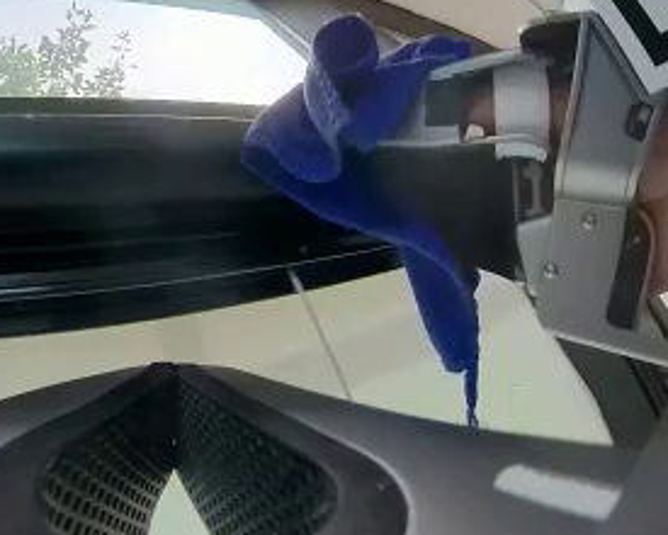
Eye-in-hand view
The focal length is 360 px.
1. What's the camera depth reading for the cloth seen at [372, 142], in centimetres? Roughly is fine. Write numbers in words.
Fifteen centimetres.
2. What's the camera depth reading for the surface at [105, 468], in centimetres? Roughly is fine. Write numbers in words.
Seven centimetres.
3. What's the camera depth reading for the surface at [69, 15], in centimetres? Roughly is fine. Write numbers in words.
Fifty-three centimetres.
4. What's the camera depth reading for the surface at [100, 463], in centimetres? Roughly is fine. Write numbers in words.
Seven centimetres.
5. What's the camera depth reading for the surface at [197, 424], in centimetres? Roughly is fine. Write numbers in words.
Ten centimetres.
6. What's the camera depth reading for the surface at [453, 122], in centimetres? Roughly is fine. Write numbers in words.
Fifteen centimetres.
7. how far away is the surface at [251, 482] from the camera in this shot
Give it in centimetres. Roughly is fine. Write numbers in words.
Nine centimetres.
